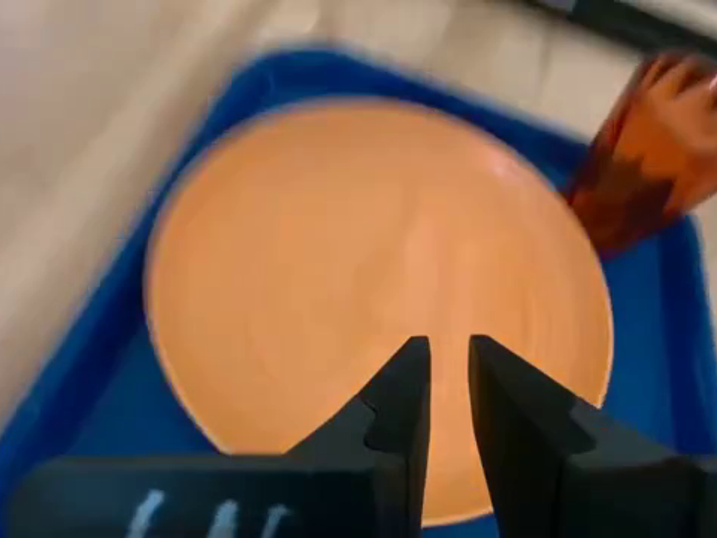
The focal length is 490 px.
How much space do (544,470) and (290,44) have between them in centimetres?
40.1

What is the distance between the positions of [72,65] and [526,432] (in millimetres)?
384

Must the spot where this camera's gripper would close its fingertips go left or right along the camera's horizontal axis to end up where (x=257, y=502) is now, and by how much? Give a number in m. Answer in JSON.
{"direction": "left", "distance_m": 0.028}

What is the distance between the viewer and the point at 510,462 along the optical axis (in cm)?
7.5

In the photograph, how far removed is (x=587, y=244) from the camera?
29.3 centimetres

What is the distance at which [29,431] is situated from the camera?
0.206m

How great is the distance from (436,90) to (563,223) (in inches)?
5.63

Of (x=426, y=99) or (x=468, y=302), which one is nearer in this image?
(x=468, y=302)

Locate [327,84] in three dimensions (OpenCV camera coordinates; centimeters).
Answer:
(-2.2, -13.8, 36.5)

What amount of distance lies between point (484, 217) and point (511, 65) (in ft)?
0.713

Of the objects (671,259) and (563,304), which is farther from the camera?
(671,259)

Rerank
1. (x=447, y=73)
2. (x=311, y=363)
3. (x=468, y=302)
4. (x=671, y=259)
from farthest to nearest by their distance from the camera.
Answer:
(x=447, y=73)
(x=671, y=259)
(x=468, y=302)
(x=311, y=363)

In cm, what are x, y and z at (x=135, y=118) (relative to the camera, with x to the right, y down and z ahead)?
(-14.4, -9.8, 32.7)

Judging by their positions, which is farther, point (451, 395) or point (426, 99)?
point (426, 99)

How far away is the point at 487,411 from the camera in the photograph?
0.087m

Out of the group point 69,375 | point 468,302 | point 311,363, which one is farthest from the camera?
point 468,302

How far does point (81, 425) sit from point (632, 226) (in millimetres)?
322

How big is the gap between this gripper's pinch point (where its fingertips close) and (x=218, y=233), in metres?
0.168

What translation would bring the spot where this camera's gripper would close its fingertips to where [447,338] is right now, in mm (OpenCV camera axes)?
(32, 21, 169)

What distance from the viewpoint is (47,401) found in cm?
21.2

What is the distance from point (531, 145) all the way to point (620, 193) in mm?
98

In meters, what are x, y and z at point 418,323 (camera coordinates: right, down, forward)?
(0.036, 0.032, 0.279)

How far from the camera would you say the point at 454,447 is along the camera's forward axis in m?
0.243

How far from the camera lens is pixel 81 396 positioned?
0.226m

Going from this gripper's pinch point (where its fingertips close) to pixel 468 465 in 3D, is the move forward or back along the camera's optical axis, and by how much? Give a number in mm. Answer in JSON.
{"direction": "forward", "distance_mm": 130}

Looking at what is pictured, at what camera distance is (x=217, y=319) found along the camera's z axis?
233 mm

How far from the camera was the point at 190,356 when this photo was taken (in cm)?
21.6
